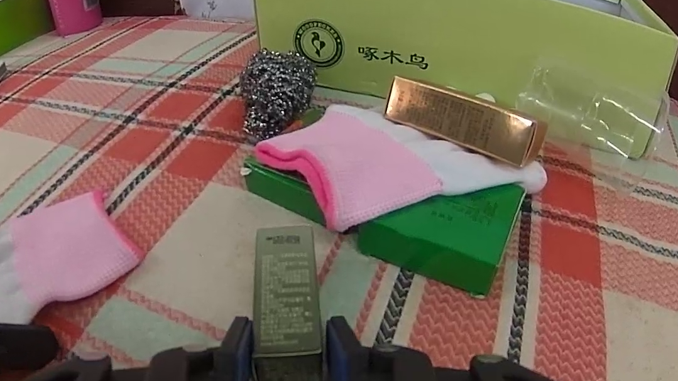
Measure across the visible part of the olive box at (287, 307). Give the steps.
Physical span: about 2.0 cm
Edges: (252, 308), (319, 307)
Apparent span = sqrt((319 - 252)^2 + (308 - 307)^2) = 67 px
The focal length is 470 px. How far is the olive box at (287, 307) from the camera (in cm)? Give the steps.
Depth = focal length * physical span / apparent span = 470 * 2.0 / 67 = 14.0 cm
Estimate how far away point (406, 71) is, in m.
0.283
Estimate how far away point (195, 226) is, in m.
0.222
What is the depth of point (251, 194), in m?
0.237
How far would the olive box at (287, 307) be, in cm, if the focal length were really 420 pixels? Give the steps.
Depth = focal length * physical span / apparent span = 420 * 2.0 / 67 = 12.5 cm
